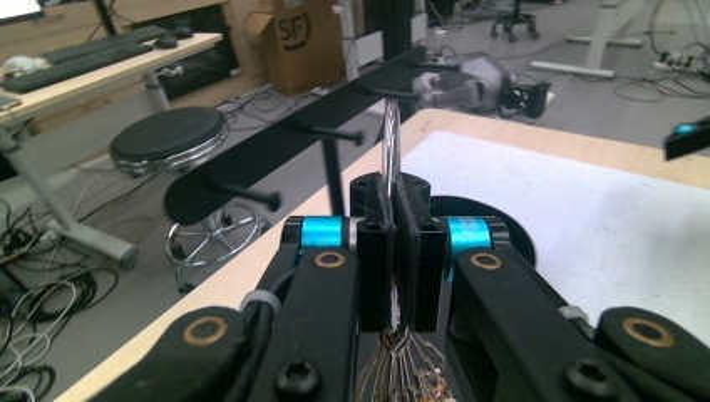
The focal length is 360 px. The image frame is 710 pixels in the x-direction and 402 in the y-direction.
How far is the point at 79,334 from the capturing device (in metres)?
1.087

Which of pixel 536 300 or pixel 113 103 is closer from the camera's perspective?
pixel 536 300

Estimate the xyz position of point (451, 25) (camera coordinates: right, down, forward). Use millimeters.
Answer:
(941, -1669, 3474)

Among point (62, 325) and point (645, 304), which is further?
point (62, 325)

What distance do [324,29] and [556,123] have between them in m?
1.493

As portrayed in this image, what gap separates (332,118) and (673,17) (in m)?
3.689

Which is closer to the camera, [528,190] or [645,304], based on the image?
[645,304]

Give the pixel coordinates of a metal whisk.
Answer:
(391, 143)

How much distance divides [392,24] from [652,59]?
2230 millimetres

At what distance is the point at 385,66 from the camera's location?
10.42 inches

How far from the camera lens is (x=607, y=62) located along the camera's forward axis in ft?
7.918

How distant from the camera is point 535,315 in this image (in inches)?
2.26

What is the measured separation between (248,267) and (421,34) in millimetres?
2437

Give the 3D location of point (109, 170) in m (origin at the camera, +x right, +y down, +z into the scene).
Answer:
(-1.291, -0.155, 1.906)

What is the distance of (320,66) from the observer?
95.88 inches

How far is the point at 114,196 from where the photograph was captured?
1.682m

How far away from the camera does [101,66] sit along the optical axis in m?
1.134

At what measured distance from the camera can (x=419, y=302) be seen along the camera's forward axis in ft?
0.275
